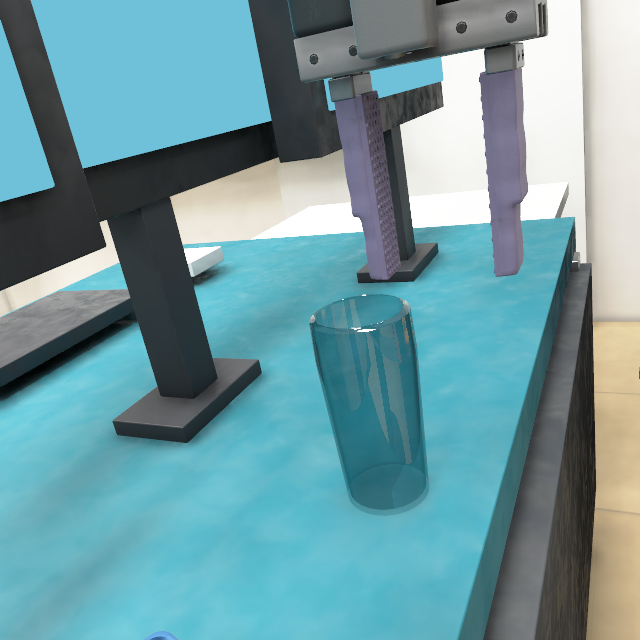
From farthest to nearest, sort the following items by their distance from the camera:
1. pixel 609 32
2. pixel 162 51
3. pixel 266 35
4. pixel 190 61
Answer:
pixel 609 32 → pixel 266 35 → pixel 190 61 → pixel 162 51

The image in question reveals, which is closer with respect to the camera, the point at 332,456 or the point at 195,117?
the point at 332,456

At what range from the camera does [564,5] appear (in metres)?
2.086

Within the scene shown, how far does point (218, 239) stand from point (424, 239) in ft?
6.925

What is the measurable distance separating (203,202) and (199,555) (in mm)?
2823

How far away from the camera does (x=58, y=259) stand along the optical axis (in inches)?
15.55

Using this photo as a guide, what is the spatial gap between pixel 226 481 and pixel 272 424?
0.321ft

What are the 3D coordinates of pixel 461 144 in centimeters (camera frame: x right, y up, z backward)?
(56.1, 69.6, -240.9)

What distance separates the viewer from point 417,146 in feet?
8.150

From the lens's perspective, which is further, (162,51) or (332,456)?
(162,51)

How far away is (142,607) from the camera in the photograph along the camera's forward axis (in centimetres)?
43.2

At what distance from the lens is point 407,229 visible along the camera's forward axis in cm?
104.0

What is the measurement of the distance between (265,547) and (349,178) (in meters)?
0.295

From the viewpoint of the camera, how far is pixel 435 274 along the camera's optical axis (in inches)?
39.74

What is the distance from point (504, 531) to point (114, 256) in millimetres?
3379

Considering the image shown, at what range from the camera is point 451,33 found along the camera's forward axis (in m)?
0.263

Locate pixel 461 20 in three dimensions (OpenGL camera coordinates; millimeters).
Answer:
(60, 128, -259)

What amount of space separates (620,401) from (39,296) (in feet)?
11.398

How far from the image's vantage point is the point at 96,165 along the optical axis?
21.72 inches

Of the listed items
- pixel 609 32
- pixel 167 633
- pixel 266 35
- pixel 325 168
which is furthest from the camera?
pixel 325 168

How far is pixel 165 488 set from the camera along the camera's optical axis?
0.566m

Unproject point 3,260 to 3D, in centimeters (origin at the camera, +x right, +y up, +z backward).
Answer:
(-18.8, 3.5, -36.0)

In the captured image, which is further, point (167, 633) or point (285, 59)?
point (285, 59)
